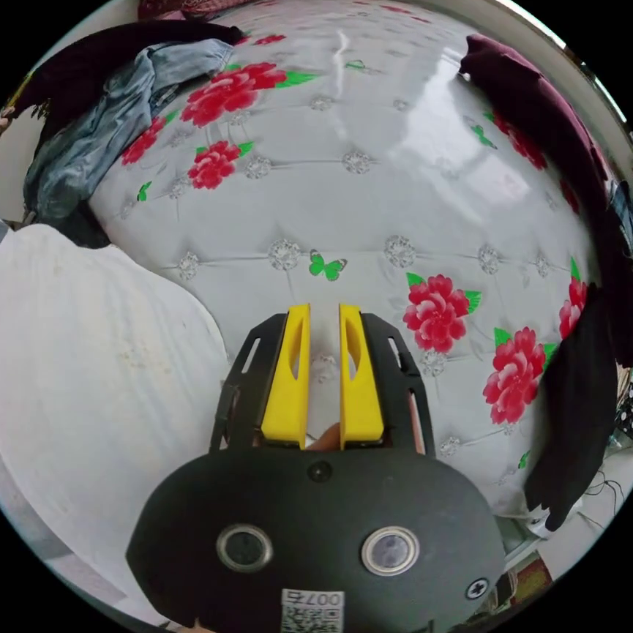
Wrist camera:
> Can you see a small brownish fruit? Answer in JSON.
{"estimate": false}
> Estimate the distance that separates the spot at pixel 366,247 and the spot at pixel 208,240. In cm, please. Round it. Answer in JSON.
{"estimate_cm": 17}
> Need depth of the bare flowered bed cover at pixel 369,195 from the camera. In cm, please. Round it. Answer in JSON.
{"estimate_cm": 18}
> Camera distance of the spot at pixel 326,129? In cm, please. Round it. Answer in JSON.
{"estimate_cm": 18}
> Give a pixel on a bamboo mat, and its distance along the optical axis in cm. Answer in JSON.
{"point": null, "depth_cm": null}
